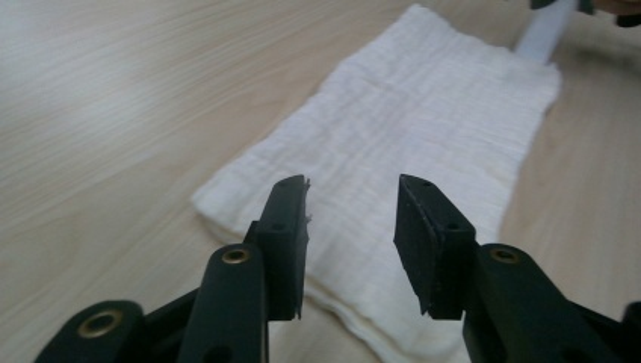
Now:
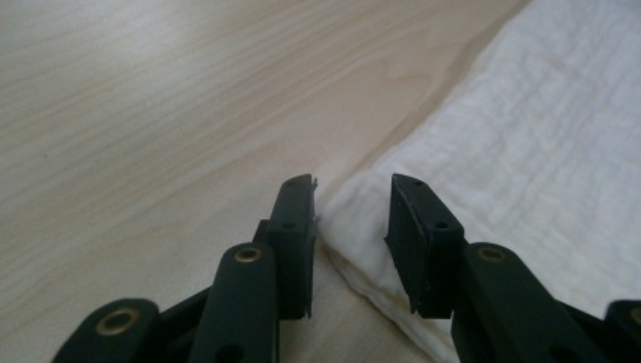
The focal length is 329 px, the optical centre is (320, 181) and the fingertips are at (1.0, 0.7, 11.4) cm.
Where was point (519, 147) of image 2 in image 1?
[341, 136]
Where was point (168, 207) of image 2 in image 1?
[64, 207]
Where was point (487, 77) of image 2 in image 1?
[321, 94]
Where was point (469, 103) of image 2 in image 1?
[303, 111]
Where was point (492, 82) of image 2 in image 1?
[322, 97]
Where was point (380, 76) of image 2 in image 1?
[245, 104]
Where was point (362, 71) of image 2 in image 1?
[230, 102]
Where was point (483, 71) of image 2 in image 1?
[320, 92]
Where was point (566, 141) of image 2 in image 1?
[380, 132]
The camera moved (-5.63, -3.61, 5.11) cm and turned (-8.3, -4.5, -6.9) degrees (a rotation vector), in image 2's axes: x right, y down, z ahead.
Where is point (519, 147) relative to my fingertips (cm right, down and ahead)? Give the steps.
In image 1: (341, 136)
Lens distortion: small
Without the rotation = (341, 136) rotated by (8.3, 4.5, 6.9) degrees = (377, 90)
Disparity in x = 377 - 519 = -142 px
Pixels from centre = 377 - 320 = 57 px
Depth = (focal length × move right - pixels from centre × move ahead) / disparity = (329 × (-5.63) - 57 × 5.11) / (-142) = (-1852.27 - 291.27) / (-142) = -2143.54 / (-142) = 15.1 cm
Right of the camera = (x - centre x) × depth / focal length = (519 - 320) × 15.1 / 329 = 9.1 cm
Down from the camera = (y - centre y) × depth / focal length = (147 - 181) × 15.1 / 329 = -1.6 cm
Offset = (right, down, depth) - fingertips = (9.1, -1.6, 15.1) - (1.0, 0.7, 11.4) = (8.1, -2.3, 3.7) cm
Between the fingers? no
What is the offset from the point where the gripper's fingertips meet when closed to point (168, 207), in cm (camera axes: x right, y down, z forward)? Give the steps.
In image 1: (64, 207)
Lens distortion: small
Without the rotation = (64, 207) rotated by (8.3, 4.5, 6.9) degrees = (103, 131)
Disparity in y = 131 - 207 = -76 px
Pixels from centre = 131 - 181 = -50 px
Depth = (focal length × move down - pixels from centre × move ahead) / disparity = (329 × (-3.61) - (-50) × 5.11) / (-76) = (-1187.69 - (-255.5)) / (-76) = -932.19 / (-76) = 12.3 cm
Right of the camera = (x - centre x) × depth / focal length = (168 - 320) × 12.3 / 329 = -5.7 cm
Down from the camera = (y - centre y) × depth / focal length = (207 - 181) × 12.3 / 329 = 1.0 cm
Offset = (right, down, depth) - fingertips = (-5.7, 1.0, 12.3) - (1.0, 0.7, 11.4) = (-6.7, 0.3, 0.9) cm
Between the fingers? no
